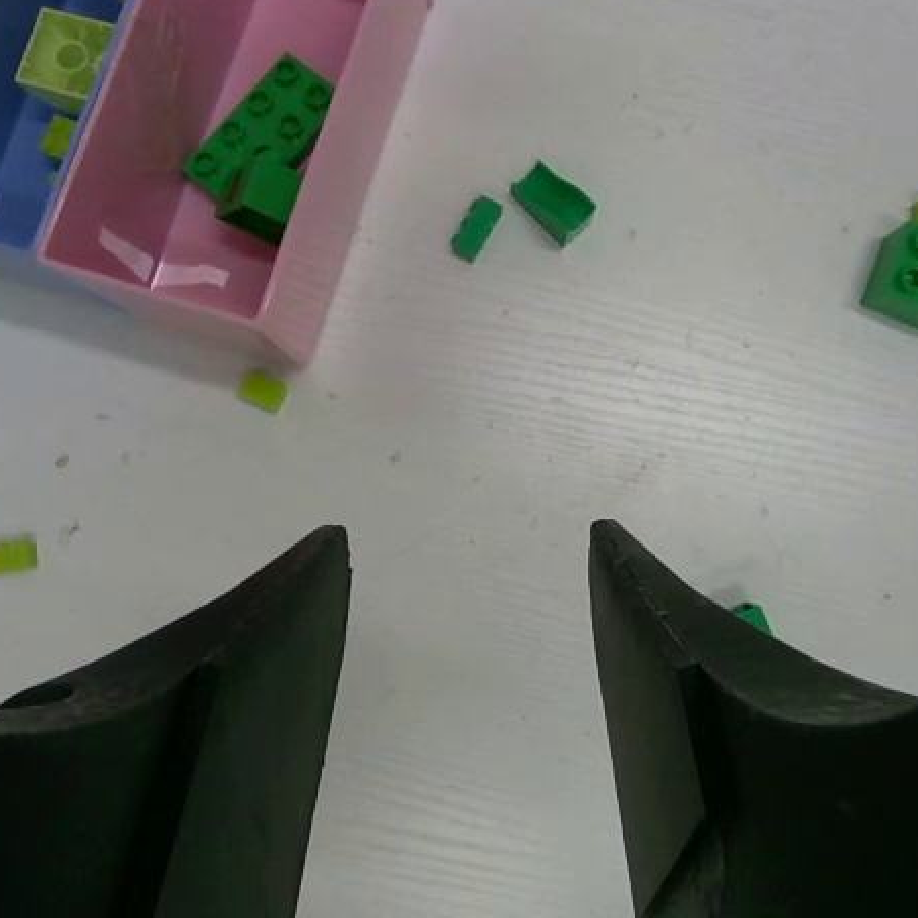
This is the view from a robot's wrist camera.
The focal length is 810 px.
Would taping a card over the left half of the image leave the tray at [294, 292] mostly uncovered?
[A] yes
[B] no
[B]
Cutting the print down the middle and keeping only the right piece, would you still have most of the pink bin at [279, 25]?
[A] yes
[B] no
[B]
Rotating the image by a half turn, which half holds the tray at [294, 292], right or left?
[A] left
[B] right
[B]
